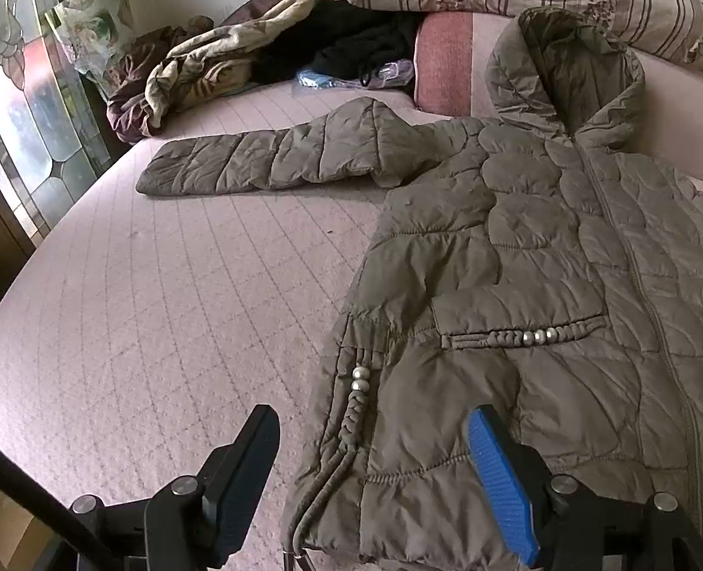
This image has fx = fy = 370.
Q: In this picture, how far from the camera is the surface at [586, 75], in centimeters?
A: The camera is 47.1 centimeters from the surface at [586, 75].
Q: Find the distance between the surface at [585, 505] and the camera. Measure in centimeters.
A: Roughly 5.6 centimeters from the viewpoint.
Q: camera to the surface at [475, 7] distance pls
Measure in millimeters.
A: It's about 539 millimeters away.
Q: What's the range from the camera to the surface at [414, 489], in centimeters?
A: Estimated at 17.4 centimeters.
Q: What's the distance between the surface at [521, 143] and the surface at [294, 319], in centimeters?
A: approx 38.8 centimeters
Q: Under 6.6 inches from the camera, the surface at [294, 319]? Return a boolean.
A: false
